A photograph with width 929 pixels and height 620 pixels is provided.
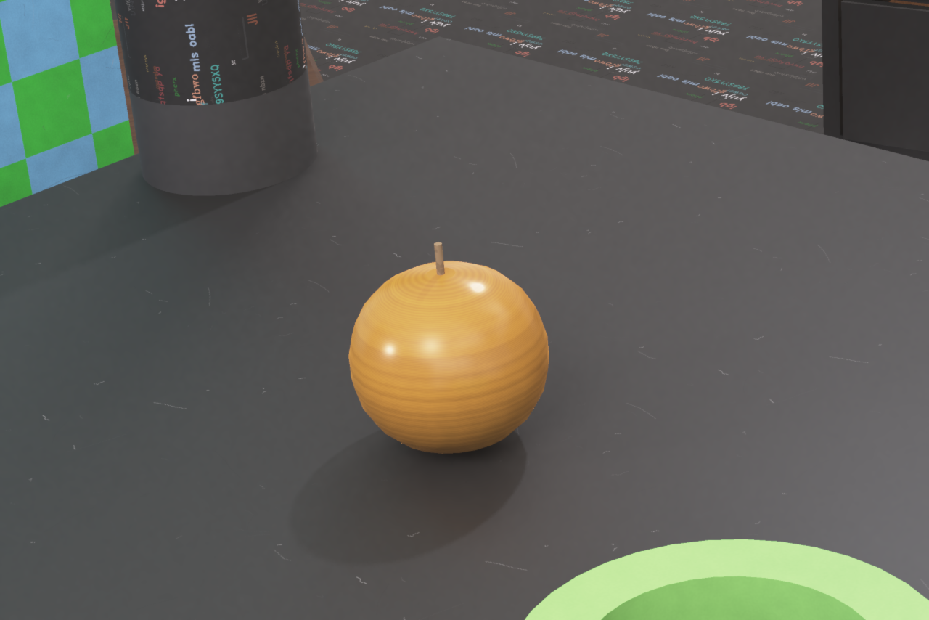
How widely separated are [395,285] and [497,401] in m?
0.049

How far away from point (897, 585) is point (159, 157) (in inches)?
17.51

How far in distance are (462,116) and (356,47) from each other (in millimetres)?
2569

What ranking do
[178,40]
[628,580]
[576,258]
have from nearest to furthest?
[628,580]
[576,258]
[178,40]

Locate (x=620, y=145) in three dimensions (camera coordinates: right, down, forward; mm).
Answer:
(65, -69, 933)

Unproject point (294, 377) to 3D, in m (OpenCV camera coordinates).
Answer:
(-0.059, 0.023, 0.765)

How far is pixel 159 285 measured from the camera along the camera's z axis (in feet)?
2.768

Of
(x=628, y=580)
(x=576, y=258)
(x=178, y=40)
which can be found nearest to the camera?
(x=628, y=580)

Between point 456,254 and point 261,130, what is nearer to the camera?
point 456,254

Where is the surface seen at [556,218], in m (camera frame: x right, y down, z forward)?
(0.036, -0.036, 0.869)

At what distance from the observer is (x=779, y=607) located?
585mm

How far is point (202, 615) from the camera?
2.080 feet

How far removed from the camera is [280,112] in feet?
3.011

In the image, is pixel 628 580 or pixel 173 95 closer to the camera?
pixel 628 580

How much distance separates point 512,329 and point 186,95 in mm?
273

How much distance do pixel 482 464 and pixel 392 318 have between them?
0.057 metres

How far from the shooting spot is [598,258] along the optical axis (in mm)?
832

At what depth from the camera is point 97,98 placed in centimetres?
132.2

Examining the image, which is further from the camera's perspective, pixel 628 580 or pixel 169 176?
pixel 169 176

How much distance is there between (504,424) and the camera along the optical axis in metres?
0.686

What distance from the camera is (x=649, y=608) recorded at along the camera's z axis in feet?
1.917

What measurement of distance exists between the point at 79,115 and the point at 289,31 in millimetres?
433

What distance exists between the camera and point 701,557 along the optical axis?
594 millimetres
